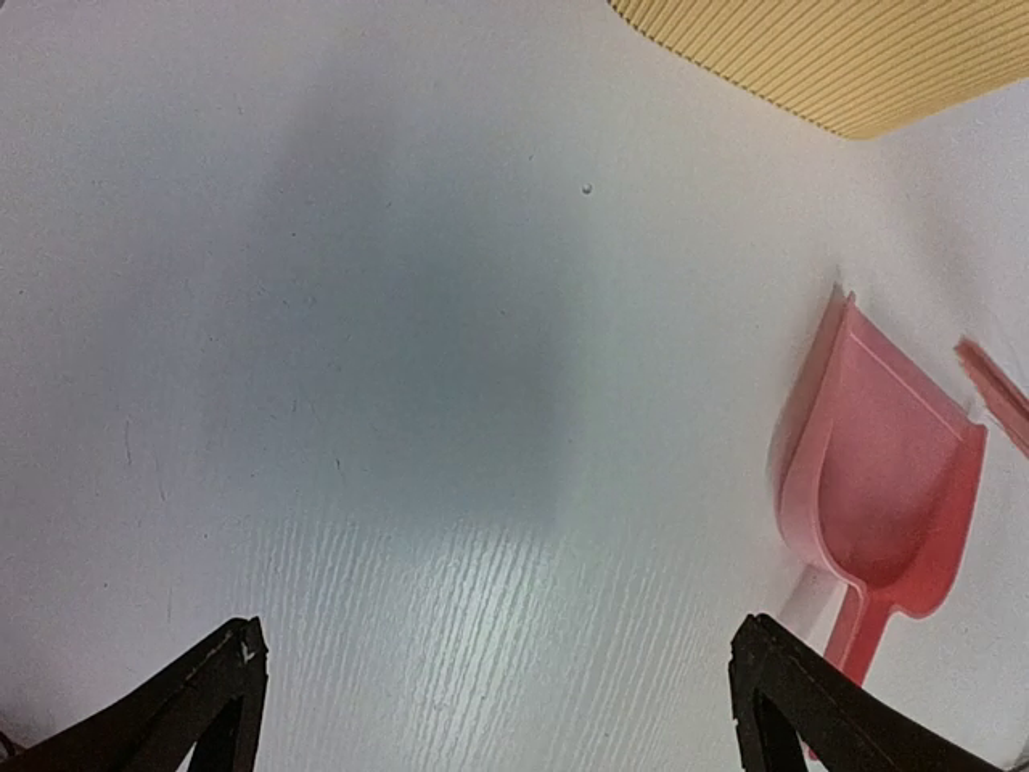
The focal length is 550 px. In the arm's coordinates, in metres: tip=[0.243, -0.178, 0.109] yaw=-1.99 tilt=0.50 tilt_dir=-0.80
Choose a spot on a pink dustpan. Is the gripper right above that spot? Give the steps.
Pink dustpan: pixel (877, 484)
Spot straight below the gripper: (441, 522)
Error right in the image ≈ 0.217 m
Error up in the image ≈ 0.000 m
Image right, in the arm's axes = (cos(yaw), sin(yaw)) = (cos(-1.99), sin(-1.99)) = (-0.407, -0.913)
Image up, in the arm's axes = (-sin(yaw), cos(yaw)) = (0.913, -0.407)
Move = error right × image right + error up × image up = 0.217 × (-0.407, -0.913) + 0.000 × (0.913, -0.407) = (-0.088, -0.198) m
Target = tip + move = (0.243, -0.178) + (-0.088, -0.198) = (0.155, -0.376) m
Distance to move = √((-0.088)² + (-0.198)²) = 0.217 m
Lined up (within 0.02 m)? 0.217 ≥ 0.02, so no
